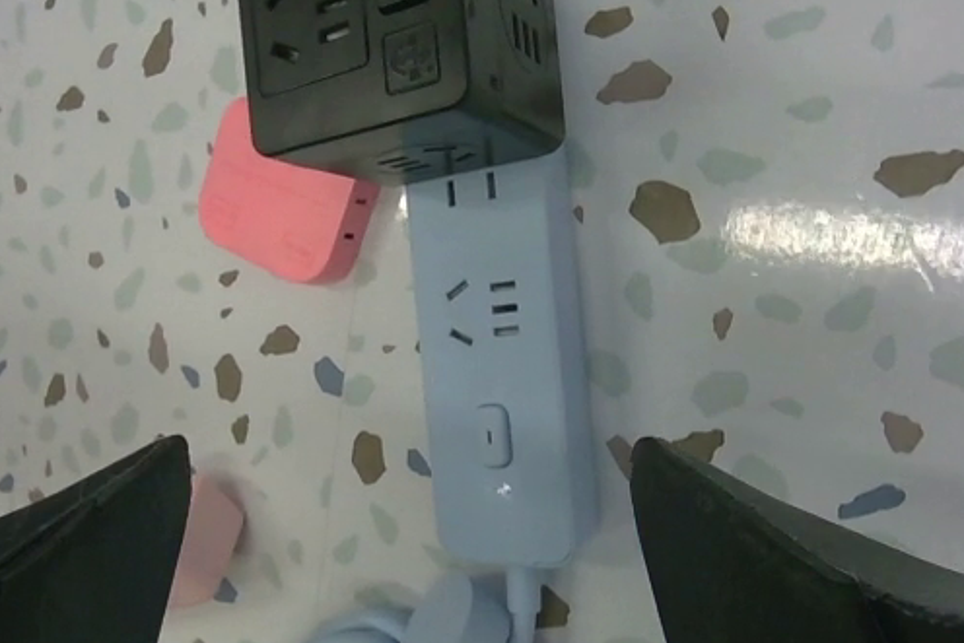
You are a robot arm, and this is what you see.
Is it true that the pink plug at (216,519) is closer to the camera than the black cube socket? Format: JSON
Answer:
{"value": "no"}
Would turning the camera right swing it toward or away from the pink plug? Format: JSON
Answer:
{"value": "away from"}
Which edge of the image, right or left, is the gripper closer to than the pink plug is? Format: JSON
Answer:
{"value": "right"}
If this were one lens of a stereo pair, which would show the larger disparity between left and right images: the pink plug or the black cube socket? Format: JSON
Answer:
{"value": "the black cube socket"}
